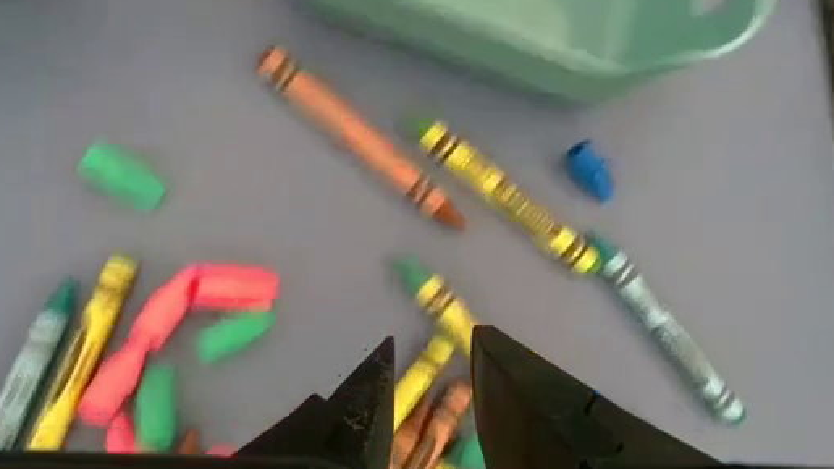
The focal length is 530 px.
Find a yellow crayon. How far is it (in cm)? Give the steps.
Pixel: (443, 146)
Edge pixels: (415, 123), (595, 269)
Span in pixels = √((595 - 415)² + (269 - 123)²) = 232 px
Physical span ≈ 8.4 cm
Distance = focal length × physical span / span in pixels = 530 × 8.4 / 232 = 19.2 cm
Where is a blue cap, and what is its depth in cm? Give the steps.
Pixel: (587, 165)
Edge pixels: (570, 148), (611, 194)
Span in pixels = √((611 - 570)² + (194 - 148)²) = 62 px
Physical span ≈ 2.4 cm
Distance = focal length × physical span / span in pixels = 530 × 2.4 / 62 = 20.5 cm
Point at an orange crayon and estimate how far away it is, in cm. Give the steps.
Pixel: (311, 94)
Edge pixels: (263, 55), (462, 223)
Span in pixels = √((462 - 263)² + (223 - 55)²) = 260 px
Physical span ≈ 8.9 cm
Distance = focal length × physical span / span in pixels = 530 × 8.9 / 260 = 18.1 cm
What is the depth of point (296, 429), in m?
0.06
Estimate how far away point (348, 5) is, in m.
0.17
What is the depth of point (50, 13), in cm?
16.7
